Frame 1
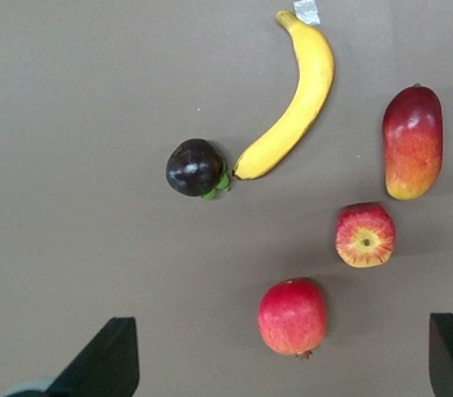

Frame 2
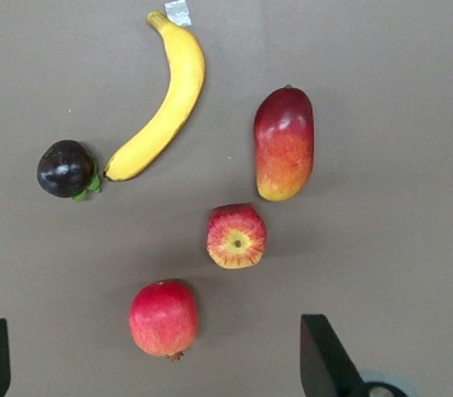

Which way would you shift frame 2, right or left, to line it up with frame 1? Right
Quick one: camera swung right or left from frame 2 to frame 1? Left
